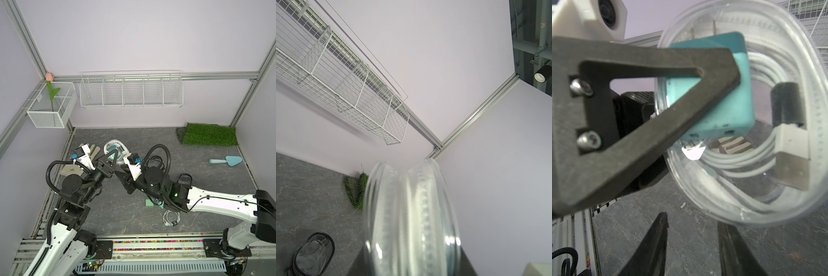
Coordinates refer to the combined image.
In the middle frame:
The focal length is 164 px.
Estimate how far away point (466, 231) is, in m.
0.76
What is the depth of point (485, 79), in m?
0.83
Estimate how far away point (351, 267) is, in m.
0.07
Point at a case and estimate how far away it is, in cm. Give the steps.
Pixel: (410, 227)
Endpoints: (363, 228), (456, 224)
Size in the image = sqrt((456 - 363)**2 + (228 - 224)**2) = 93 px
Actual size ~ 3.8 cm
Depth = focal length * actual size / size in the image = 164 * 3.8 / 93 = 6.7 cm
